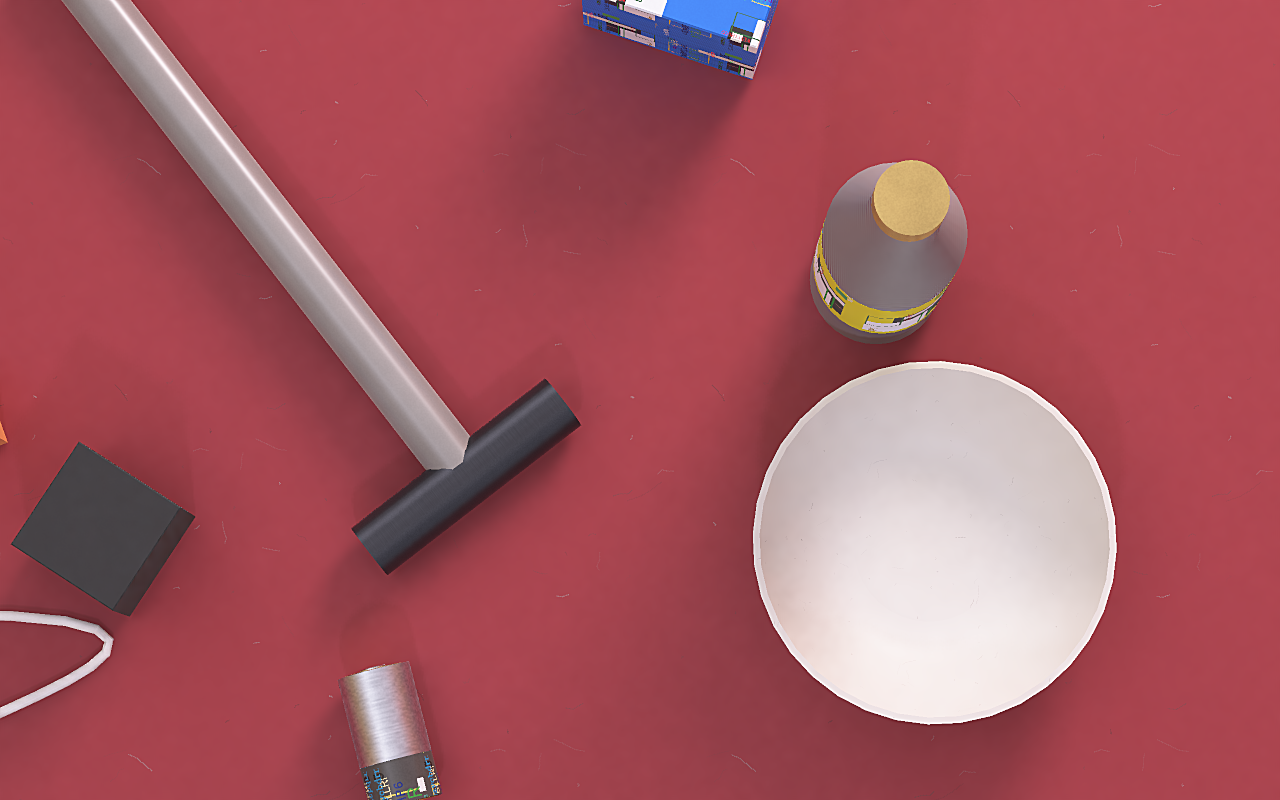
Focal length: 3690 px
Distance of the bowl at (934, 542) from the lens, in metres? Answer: Around 1.67 meters.
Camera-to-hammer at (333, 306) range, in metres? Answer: Around 1.66 meters.
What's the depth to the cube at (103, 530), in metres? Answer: Around 1.62 meters.
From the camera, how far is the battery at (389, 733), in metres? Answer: Around 1.63 meters.
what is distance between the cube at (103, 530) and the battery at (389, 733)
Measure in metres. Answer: Around 0.15 meters.
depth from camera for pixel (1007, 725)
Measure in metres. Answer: Around 1.66 meters.
